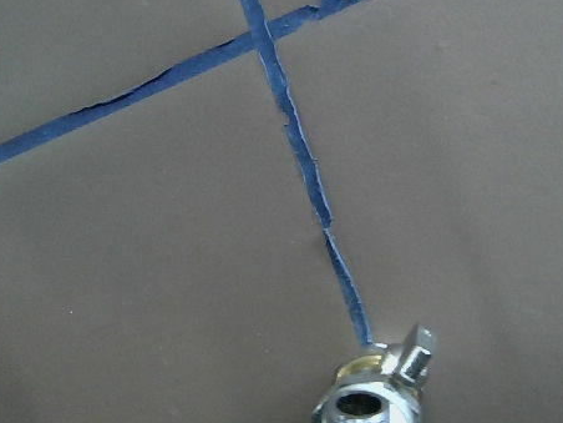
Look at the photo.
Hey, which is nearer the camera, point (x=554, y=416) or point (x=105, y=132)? Point (x=554, y=416).
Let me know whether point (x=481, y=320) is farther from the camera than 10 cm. Yes.
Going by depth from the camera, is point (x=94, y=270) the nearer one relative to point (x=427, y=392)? No.
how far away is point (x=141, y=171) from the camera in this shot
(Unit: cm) 31.7 cm.
